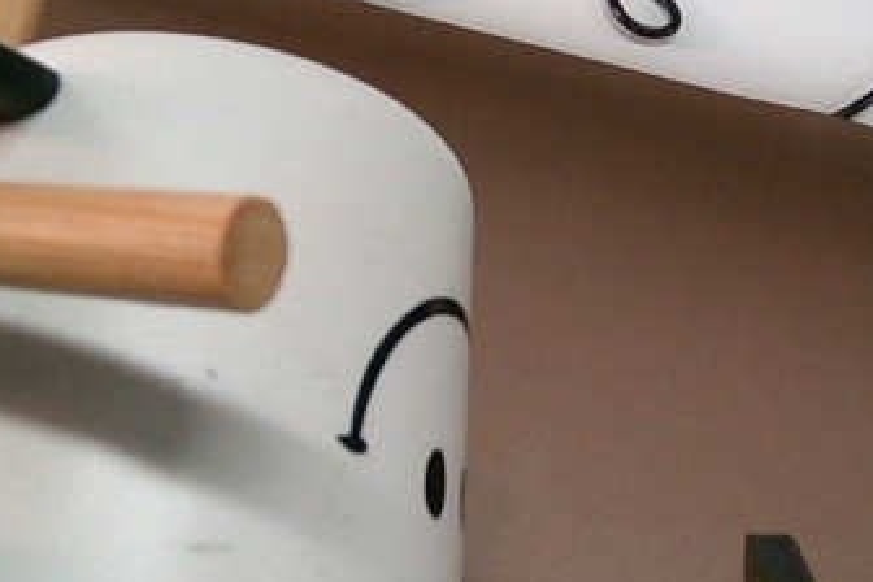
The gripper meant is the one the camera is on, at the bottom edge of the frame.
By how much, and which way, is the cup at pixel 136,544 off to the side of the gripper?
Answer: 3.5 centimeters to the left.
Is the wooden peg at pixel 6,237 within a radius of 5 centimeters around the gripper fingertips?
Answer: Nope.
